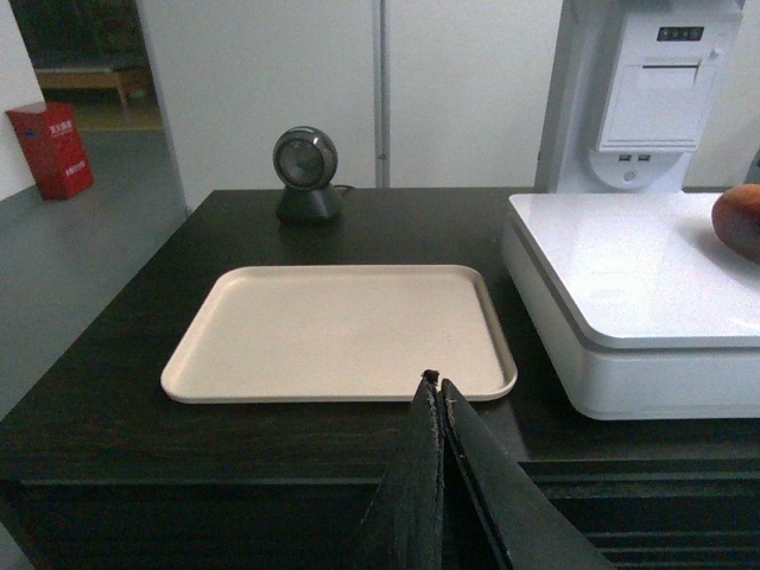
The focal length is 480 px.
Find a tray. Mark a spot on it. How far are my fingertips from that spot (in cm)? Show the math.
Where the fingertips would meet: at (432, 403), depth ≈ 10.0 cm
Tray: at (315, 333), depth ≈ 47.4 cm
Forward = object depth - fingertip depth = 47.4 - 10.0 = 37.4 cm
Right of the fingertips ≈ -8.4 cm
Down from the fingertips ≈ 1.5 cm
Straight-line distance = √(forward² + right² + down²) = √(37.4² + (-8.4)² + 1.5²) = 38.4 cm
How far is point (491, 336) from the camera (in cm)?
46.4
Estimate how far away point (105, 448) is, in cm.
36.1
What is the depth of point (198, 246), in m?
0.65
